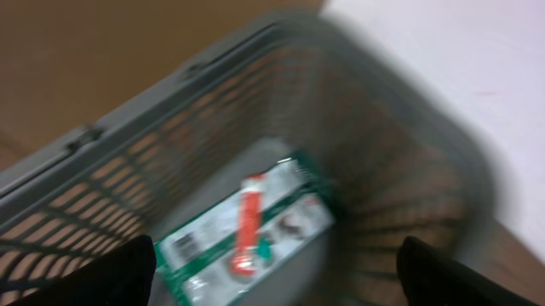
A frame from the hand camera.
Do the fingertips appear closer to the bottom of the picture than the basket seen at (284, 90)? yes
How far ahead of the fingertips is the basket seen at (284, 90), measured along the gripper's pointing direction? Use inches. 12.4
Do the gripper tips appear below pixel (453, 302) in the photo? no
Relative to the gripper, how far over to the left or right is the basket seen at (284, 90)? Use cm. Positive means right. 1.4
